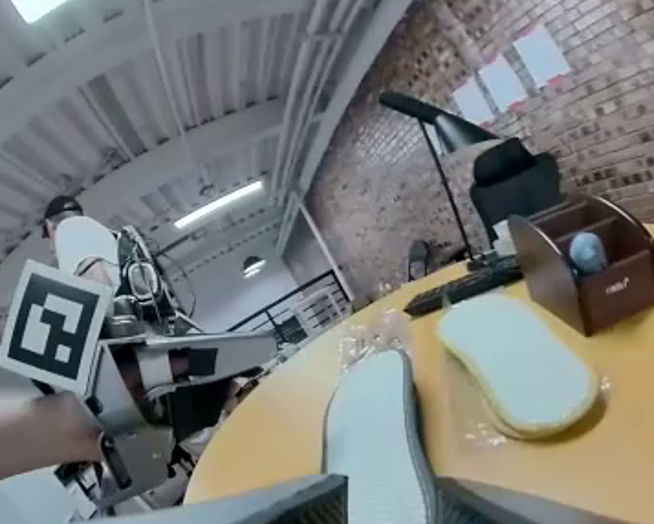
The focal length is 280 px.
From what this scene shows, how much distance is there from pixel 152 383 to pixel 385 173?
2925 millimetres

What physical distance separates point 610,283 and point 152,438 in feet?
1.28

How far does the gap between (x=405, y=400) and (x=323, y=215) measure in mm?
4744

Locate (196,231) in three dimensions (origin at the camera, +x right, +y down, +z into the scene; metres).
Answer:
(-2.279, -0.589, 4.934)

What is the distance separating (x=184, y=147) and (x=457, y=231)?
2874 mm

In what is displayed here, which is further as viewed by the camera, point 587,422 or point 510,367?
point 510,367

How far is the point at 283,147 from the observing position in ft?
11.81

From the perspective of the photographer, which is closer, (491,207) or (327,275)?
(491,207)

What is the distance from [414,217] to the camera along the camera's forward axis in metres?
2.71

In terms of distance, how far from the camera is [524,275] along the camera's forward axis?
316mm

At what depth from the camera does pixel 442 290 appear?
0.50 m

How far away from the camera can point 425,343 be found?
0.38m

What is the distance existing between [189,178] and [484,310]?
4.24 meters

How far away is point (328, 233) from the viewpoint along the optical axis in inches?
197.33

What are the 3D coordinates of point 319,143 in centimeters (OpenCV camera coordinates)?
(-13.0, -158.0, 377.6)

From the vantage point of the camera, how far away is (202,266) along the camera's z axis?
5.04 metres

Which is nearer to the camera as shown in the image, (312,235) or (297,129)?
(297,129)

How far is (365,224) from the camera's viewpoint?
368.0 centimetres

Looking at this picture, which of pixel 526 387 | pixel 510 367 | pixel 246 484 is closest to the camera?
pixel 526 387

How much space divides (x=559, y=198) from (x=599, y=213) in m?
1.20

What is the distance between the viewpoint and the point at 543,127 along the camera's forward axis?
1260 mm

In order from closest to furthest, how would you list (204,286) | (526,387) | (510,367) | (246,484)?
(526,387) < (510,367) < (246,484) < (204,286)

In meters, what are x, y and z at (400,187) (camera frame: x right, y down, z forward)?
(0.698, -0.756, 2.724)
